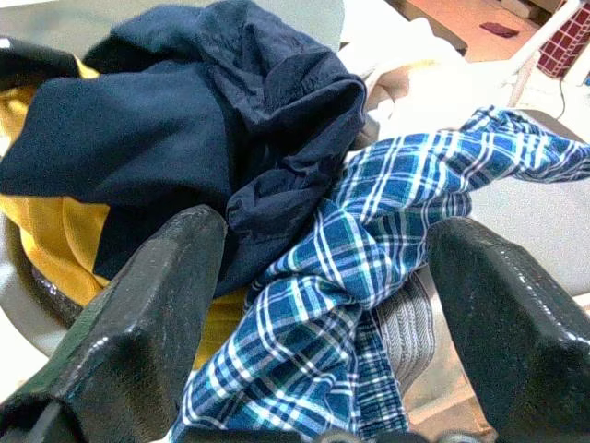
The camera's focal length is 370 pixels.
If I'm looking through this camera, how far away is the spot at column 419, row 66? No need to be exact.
Somewhere near 21 centimetres.
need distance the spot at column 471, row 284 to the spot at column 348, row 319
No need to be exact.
It's about 9 centimetres.
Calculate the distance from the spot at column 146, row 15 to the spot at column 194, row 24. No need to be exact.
The distance is about 4 centimetres.
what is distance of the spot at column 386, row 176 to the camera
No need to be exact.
Around 16 centimetres.
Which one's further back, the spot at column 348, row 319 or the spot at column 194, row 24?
The spot at column 194, row 24 is further.
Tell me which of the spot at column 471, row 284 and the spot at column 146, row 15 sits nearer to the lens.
The spot at column 471, row 284 is closer to the camera.
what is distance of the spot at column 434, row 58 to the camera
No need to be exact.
Estimated at 21 centimetres.
